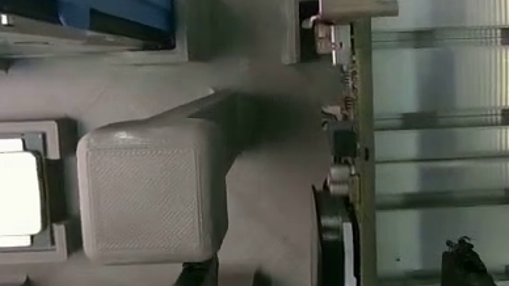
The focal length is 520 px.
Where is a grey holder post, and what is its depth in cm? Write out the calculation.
Pixel: (152, 185)
Opposite edges: (79, 179), (225, 176)
Span in pixels = sqrt((225 - 79)^2 + (179 - 176)^2) = 146 px
Real span: about 3.0 cm
Depth = focal length * real span / span in pixels = 520 * 3.0 / 146 = 10.7 cm
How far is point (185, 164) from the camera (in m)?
0.105
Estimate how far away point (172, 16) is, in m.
0.203
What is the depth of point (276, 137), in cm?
24.6
